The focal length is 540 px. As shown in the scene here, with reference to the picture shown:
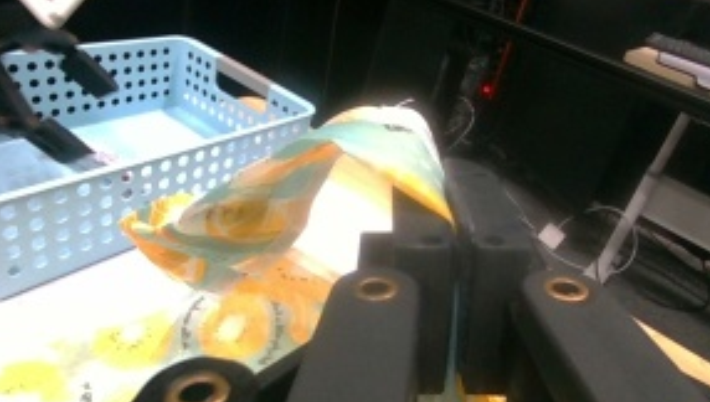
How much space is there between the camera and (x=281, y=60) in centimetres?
156.1

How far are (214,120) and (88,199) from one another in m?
0.244

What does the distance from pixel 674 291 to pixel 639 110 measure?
1.971 feet

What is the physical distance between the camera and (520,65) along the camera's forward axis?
6.391ft

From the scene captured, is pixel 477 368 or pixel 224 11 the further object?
pixel 224 11

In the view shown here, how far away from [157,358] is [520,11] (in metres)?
1.923

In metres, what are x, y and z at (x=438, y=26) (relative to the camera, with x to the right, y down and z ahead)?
(0.253, -0.528, 1.599)

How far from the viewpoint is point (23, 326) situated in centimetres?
35.1

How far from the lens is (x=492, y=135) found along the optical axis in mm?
2104

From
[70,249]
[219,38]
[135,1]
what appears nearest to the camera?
[70,249]

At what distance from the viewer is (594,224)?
1.710 metres

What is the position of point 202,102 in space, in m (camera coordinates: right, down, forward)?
(-0.164, -0.107, 0.598)

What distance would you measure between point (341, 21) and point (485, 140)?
0.859 m

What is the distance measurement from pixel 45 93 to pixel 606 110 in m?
1.559

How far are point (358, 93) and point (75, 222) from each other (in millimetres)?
1307

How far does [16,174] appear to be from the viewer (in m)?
0.478

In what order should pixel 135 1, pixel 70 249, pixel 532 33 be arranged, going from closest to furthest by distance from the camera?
pixel 70 249
pixel 532 33
pixel 135 1

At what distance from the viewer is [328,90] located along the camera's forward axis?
1.624 meters

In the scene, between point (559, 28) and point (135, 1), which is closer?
point (135, 1)

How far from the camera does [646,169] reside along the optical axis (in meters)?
1.531

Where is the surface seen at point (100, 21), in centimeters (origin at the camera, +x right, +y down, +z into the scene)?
(-58.9, -42.1, 129.1)

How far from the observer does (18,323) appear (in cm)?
35.1

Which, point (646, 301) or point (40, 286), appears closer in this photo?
point (40, 286)
